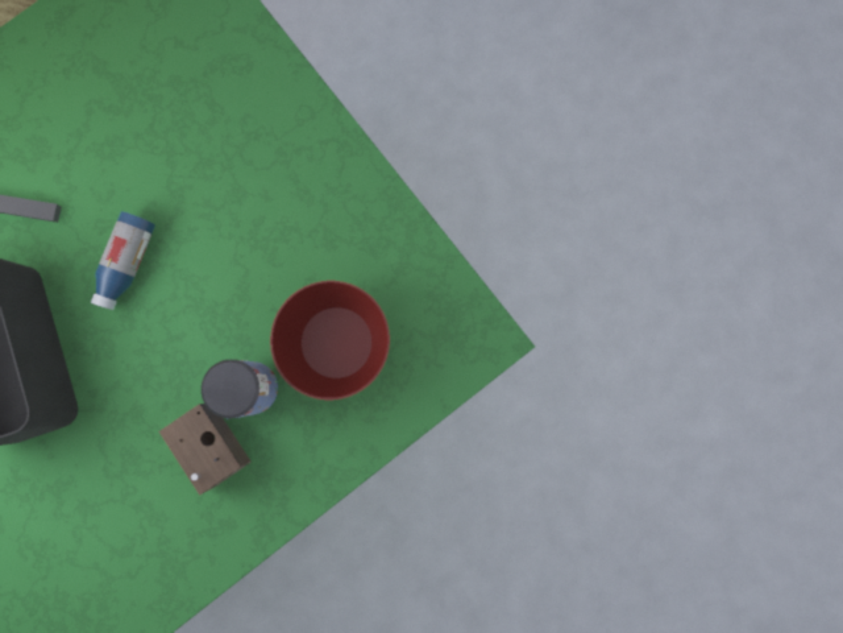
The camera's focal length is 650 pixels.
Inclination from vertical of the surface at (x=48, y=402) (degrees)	0
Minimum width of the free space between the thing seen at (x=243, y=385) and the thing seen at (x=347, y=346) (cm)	2.0
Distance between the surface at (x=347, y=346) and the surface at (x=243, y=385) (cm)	16.5
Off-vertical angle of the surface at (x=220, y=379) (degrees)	90
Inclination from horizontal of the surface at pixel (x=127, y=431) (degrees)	0
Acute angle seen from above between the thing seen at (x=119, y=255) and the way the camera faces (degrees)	23
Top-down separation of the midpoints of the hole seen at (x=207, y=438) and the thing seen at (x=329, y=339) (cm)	20.8
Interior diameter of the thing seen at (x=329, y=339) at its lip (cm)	15.2
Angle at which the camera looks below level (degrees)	84
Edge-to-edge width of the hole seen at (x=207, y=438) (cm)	2.0
